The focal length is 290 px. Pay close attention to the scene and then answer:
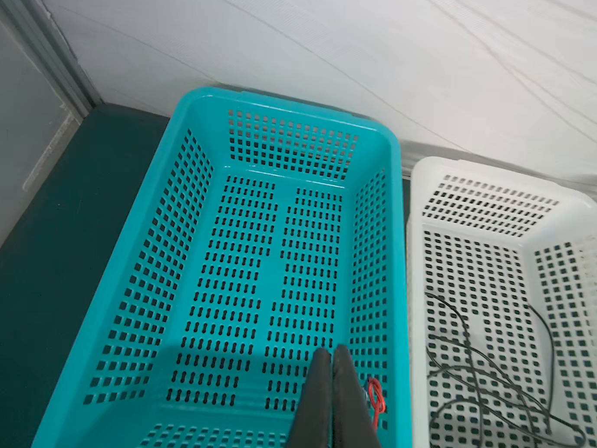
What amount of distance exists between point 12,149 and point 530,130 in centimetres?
65.1

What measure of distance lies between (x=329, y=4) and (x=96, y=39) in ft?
0.978

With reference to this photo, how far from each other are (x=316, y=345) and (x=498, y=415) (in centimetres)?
22.1

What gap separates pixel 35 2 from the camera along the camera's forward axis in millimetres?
337

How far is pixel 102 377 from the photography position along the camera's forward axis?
0.841 feet

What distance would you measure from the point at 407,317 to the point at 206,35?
355 mm

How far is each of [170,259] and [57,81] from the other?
0.292 m

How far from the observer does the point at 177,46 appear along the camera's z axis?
353 mm

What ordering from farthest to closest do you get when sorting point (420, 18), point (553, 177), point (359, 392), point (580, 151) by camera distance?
point (553, 177)
point (580, 151)
point (420, 18)
point (359, 392)

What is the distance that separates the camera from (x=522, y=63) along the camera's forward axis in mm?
272

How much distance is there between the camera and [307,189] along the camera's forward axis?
1.400 feet

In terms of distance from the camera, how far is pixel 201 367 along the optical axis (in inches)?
13.16

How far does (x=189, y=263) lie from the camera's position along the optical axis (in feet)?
1.209

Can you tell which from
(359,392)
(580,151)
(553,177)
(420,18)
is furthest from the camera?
(553,177)

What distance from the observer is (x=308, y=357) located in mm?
344

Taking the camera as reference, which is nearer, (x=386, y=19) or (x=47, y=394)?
(x=386, y=19)

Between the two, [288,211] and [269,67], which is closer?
[269,67]

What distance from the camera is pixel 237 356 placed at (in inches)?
13.39

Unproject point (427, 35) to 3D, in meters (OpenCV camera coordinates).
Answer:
(0.132, -0.179, 0.272)

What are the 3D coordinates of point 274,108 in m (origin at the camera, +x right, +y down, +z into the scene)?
(-0.027, -0.131, 0.348)

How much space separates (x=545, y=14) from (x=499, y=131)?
0.142 meters

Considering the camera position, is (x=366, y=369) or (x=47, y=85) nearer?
(x=366, y=369)

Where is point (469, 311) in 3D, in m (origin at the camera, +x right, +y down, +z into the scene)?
(0.228, 0.108, 0.375)
